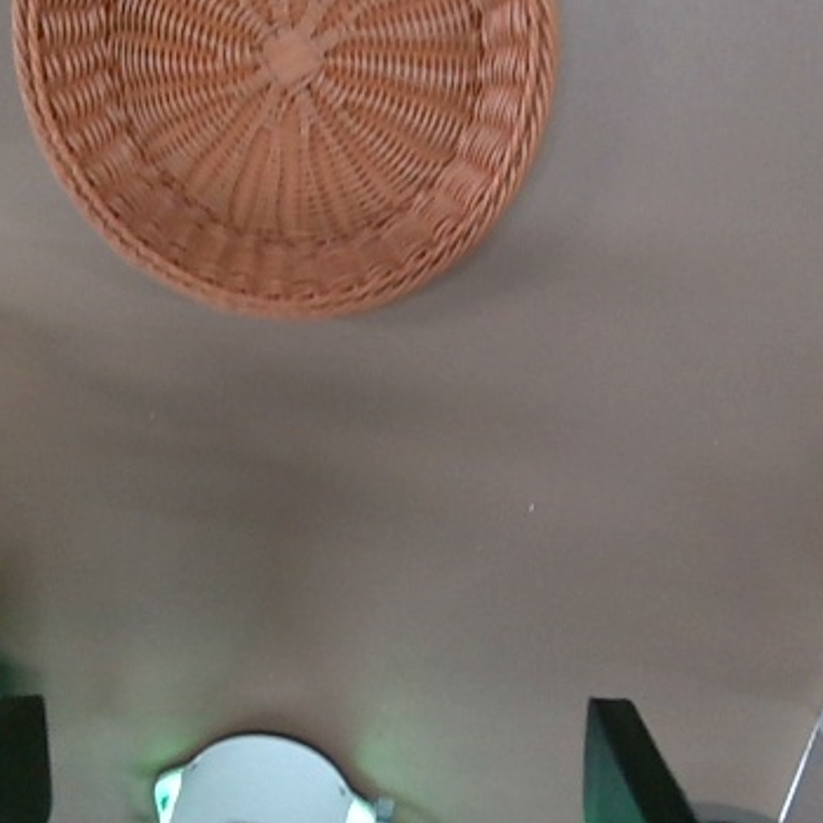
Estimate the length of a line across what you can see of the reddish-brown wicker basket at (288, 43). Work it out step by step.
Actual size ≈ 29.3 cm
Edges: (19, 79), (553, 79)
Size in pixels = 553 - 19 = 534 px
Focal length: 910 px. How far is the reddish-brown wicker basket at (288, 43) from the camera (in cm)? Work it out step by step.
Distance from the camera = focal length · actual size / size in pixels = 910 · 29.3 / 534 = 49.9 cm
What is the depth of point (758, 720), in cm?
71.3
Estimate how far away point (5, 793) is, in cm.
13.2
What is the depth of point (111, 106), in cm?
54.4
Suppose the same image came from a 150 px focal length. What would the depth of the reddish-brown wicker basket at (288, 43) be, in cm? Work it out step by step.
Distance from the camera = focal length · actual size / size in pixels = 150 · 29.3 / 534 = 8.2 cm
